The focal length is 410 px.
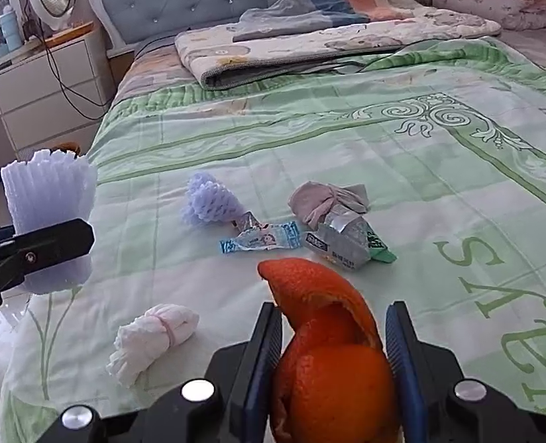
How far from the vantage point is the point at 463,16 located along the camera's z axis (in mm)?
1104

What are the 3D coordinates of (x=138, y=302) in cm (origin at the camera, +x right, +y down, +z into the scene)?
(-12.9, 7.6, 36.9)

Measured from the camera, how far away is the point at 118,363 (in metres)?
0.274

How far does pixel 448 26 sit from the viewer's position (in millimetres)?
1025

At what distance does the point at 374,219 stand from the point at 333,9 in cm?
126.1

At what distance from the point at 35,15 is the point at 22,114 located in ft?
1.710

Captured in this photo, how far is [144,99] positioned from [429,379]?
0.978 m

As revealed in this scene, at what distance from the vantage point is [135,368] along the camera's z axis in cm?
28.3

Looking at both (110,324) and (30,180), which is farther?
(110,324)

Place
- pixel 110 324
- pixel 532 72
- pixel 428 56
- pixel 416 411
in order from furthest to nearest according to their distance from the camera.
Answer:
pixel 428 56, pixel 532 72, pixel 110 324, pixel 416 411

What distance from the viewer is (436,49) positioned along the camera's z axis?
921 mm

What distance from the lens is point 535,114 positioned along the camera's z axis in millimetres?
572

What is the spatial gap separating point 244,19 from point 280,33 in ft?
1.146

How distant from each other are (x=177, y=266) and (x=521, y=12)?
1.485 metres

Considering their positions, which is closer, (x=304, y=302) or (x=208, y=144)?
(x=304, y=302)

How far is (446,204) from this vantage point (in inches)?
16.36

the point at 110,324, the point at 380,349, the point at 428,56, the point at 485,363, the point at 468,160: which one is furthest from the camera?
the point at 428,56

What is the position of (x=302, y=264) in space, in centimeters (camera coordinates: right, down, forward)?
(0.8, 1.2, 11.6)

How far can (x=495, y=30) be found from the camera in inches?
39.12

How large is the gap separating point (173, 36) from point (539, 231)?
1.840 metres

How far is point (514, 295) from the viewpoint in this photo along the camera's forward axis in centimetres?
29.8

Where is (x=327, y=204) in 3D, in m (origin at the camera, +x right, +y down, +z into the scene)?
(0.055, -0.018, 0.414)

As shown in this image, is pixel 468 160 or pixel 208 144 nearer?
pixel 468 160
